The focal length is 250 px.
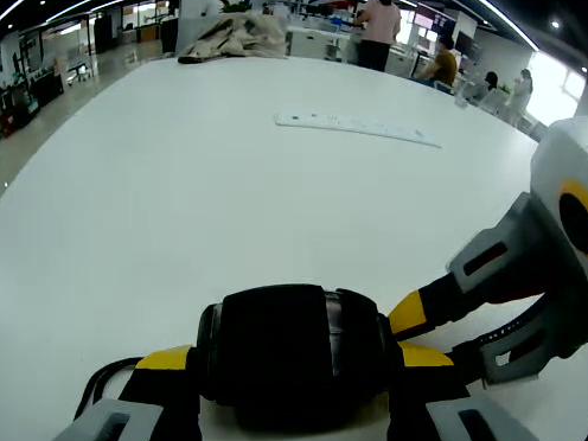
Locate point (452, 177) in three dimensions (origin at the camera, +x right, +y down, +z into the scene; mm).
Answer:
(239, -67, 323)

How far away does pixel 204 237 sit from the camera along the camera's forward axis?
19.5cm

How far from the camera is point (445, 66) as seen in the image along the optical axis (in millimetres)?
2156

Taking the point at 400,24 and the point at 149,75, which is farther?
the point at 400,24

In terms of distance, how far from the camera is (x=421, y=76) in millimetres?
2425

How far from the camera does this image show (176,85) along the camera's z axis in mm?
450

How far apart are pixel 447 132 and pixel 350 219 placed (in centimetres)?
43.1

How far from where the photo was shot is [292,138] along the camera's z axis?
0.32 metres

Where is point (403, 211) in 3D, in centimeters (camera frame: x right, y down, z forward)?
(11.5, -1.0, 24.8)

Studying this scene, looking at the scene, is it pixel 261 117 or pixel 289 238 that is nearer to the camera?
pixel 289 238

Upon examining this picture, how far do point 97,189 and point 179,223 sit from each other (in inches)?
5.04

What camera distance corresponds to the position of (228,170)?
257 mm

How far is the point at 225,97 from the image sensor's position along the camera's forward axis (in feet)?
1.32

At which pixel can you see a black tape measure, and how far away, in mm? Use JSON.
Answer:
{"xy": [292, 340], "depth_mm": 68}

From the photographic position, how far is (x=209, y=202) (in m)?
0.22

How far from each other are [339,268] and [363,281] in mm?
21

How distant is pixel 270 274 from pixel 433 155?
0.34 metres

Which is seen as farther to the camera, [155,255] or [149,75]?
[149,75]
